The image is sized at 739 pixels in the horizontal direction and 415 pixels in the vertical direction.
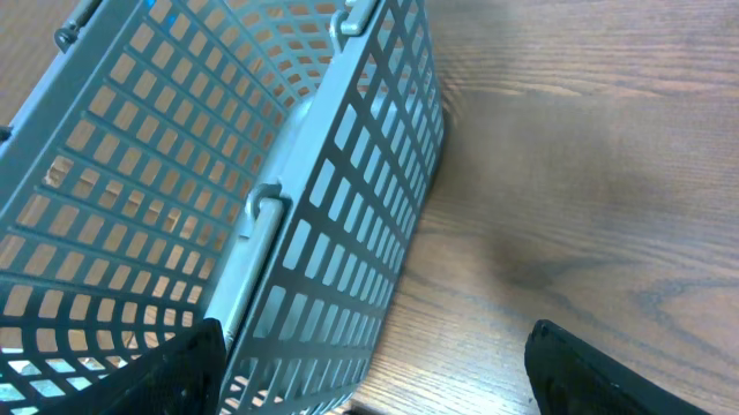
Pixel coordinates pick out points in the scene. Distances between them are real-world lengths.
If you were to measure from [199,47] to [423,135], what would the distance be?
0.257 meters

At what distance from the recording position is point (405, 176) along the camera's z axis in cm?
32.8

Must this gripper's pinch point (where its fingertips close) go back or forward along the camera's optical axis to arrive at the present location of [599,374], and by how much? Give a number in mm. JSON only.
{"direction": "back", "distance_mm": 28}

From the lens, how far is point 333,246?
0.214 metres

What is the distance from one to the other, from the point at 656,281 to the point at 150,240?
1.579ft

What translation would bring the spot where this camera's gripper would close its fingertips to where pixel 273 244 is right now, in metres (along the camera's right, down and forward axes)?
(-0.038, -0.019, 0.053)

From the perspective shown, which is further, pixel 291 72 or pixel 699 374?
pixel 291 72

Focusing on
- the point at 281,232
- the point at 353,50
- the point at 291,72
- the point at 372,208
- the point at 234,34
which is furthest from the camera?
the point at 291,72

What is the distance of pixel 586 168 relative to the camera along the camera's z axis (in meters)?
0.389

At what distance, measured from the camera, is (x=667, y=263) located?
33.2 cm

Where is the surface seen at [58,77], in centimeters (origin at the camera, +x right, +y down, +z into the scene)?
(-24.9, -10.3, 29.4)

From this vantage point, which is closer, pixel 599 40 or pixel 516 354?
pixel 516 354

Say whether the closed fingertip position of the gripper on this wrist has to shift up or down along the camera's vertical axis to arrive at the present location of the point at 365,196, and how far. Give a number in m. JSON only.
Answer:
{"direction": "up", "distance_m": 0.041}

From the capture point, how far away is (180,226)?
1.322ft

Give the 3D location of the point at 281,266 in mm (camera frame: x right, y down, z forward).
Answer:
(-39, 25, 161)

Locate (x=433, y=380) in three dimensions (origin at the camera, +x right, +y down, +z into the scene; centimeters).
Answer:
(6.1, 17.2, 37.0)

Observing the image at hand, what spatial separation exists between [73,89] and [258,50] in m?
0.201

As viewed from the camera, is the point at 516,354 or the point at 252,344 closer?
the point at 252,344

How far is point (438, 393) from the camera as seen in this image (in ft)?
1.196

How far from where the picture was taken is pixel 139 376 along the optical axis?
66 mm

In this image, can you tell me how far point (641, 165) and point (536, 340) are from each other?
1.206 feet

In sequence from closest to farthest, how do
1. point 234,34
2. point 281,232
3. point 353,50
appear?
point 281,232, point 353,50, point 234,34

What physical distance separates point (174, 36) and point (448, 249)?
0.359 m

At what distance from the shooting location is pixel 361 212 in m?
0.244

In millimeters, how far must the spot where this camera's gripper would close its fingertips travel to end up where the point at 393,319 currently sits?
325

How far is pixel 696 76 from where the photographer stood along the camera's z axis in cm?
38.0
